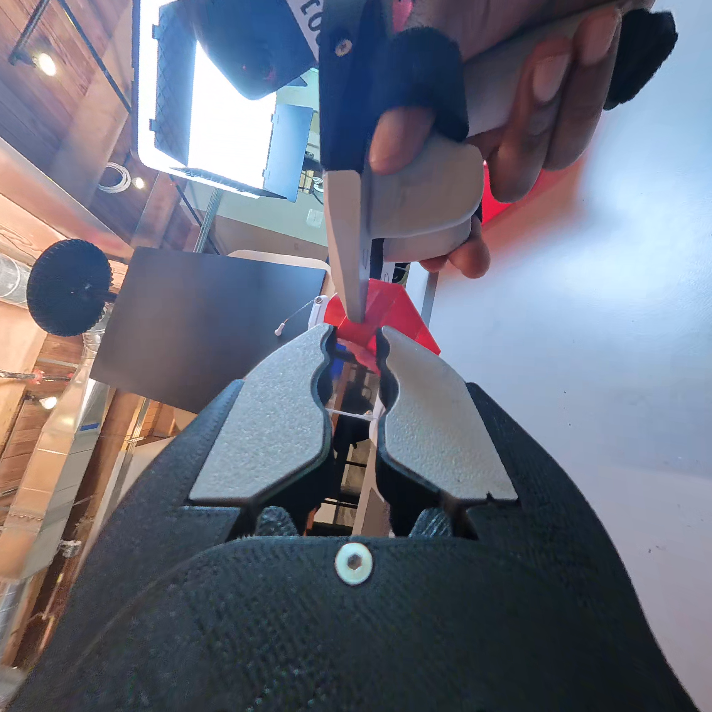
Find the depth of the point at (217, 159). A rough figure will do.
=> Roughly 19 in
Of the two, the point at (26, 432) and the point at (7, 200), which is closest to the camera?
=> The point at (7, 200)
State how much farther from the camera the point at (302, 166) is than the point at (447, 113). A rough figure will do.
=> Roughly 22 in
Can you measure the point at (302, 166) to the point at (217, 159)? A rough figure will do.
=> Roughly 9 in
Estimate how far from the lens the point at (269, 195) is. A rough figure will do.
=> Roughly 24 in
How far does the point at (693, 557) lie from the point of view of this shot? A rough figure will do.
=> Roughly 4 in
